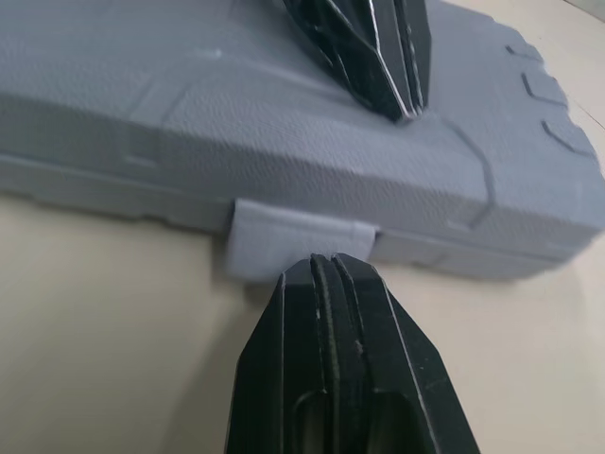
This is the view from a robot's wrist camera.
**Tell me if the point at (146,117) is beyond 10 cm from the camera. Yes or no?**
No.

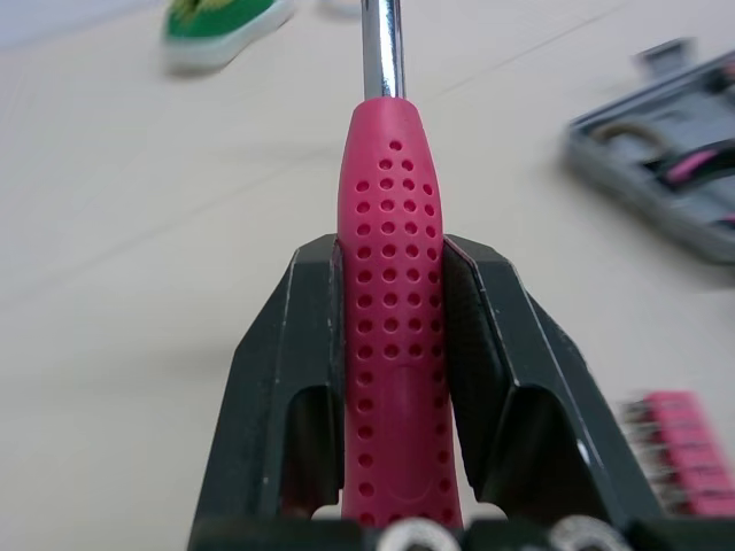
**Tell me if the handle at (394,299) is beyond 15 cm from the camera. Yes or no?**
No.

